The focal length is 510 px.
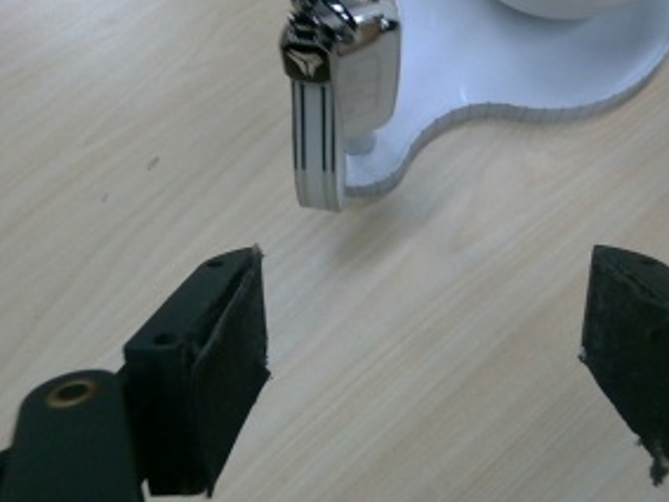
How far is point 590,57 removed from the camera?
0.27 metres

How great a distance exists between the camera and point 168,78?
0.32 m

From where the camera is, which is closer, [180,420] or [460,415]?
[180,420]

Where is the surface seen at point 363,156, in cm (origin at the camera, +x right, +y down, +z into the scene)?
(1.7, -5.1, 27.8)

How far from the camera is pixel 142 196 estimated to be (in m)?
0.31

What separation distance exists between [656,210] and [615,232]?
1.01 inches

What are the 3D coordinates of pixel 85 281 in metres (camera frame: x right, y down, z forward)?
(-0.137, 0.017, 0.299)

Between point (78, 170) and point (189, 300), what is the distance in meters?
0.27

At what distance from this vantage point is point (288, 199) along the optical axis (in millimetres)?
293

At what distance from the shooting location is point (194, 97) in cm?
31.8

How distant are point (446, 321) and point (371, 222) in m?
0.07

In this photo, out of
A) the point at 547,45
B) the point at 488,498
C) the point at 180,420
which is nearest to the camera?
the point at 180,420

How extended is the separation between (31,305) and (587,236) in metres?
0.31

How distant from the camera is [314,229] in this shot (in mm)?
286

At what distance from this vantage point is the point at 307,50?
17.0cm

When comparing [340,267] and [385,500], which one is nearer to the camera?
[385,500]

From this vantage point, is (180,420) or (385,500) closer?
(180,420)

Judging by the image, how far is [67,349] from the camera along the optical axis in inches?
11.45

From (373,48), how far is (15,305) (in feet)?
0.82

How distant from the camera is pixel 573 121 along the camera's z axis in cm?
27.9

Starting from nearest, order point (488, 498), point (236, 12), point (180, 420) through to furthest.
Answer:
point (180, 420) < point (488, 498) < point (236, 12)

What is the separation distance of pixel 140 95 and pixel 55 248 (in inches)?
4.06

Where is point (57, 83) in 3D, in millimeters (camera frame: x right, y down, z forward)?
(-171, -104, 334)
